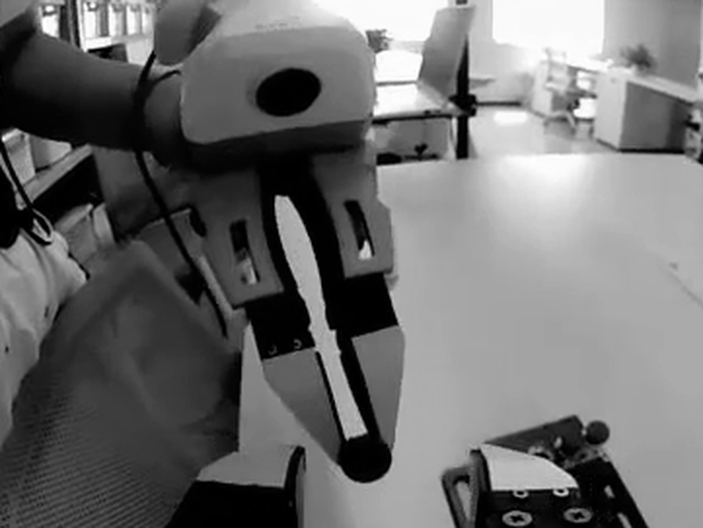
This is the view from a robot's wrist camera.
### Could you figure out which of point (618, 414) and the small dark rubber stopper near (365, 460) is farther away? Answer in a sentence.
In terms of distance to the camera, between point (618, 414) and the small dark rubber stopper near (365, 460) the larger belongs to point (618, 414).

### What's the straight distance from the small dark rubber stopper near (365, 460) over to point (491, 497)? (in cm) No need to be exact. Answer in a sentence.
Measured in 3D, the distance from the small dark rubber stopper near (365, 460) to point (491, 497) is 7 cm.

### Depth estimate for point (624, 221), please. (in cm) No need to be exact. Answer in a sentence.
The z-distance from the camera to point (624, 221) is 61 cm.

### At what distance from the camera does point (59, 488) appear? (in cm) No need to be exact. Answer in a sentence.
The estimated depth of point (59, 488) from the camera is 19 cm.

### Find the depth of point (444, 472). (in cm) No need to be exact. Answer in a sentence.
Point (444, 472) appears at a camera distance of 28 cm.

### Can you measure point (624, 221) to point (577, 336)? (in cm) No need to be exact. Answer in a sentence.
The Euclidean distance from point (624, 221) to point (577, 336) measures 34 cm.

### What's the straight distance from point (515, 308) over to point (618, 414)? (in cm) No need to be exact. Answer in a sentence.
The distance from point (515, 308) to point (618, 414) is 18 cm.

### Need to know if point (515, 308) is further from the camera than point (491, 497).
yes

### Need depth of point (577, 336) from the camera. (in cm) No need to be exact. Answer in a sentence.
The z-distance from the camera to point (577, 336) is 40 cm.

